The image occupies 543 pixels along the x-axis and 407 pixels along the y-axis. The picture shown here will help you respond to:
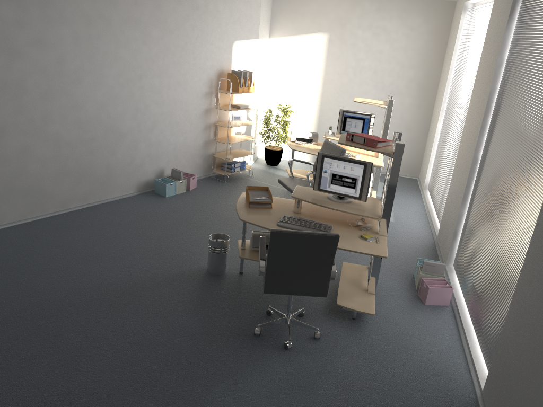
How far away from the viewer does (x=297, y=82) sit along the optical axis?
8446 millimetres

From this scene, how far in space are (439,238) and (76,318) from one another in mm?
4212

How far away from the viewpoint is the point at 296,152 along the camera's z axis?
8.88 meters

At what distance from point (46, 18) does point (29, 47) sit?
0.36 meters

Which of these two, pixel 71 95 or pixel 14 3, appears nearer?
pixel 14 3

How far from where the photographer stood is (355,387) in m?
3.38

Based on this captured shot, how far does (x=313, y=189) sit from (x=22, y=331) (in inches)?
107

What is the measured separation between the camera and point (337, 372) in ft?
11.5

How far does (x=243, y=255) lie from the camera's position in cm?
453

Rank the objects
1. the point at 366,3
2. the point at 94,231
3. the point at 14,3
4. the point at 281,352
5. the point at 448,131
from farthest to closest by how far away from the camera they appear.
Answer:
the point at 366,3
the point at 448,131
the point at 94,231
the point at 14,3
the point at 281,352

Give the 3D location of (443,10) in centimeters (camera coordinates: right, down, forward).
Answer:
(278, -311, 759)

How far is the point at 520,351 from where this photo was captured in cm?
284

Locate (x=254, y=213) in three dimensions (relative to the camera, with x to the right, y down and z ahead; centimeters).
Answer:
(-15, 9, 436)

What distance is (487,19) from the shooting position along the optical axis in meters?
5.90

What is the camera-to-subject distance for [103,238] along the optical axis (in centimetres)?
519

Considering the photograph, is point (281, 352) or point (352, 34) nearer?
point (281, 352)

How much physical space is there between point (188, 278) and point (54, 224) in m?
1.95

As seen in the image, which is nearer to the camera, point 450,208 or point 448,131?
point 450,208

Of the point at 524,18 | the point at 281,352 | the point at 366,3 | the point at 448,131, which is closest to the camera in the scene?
the point at 281,352

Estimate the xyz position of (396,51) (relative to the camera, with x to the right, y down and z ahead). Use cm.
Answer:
(212, -256, 793)

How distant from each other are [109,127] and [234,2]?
271 cm

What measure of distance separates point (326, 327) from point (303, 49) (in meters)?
5.64

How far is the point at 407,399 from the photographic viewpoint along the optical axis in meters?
3.32
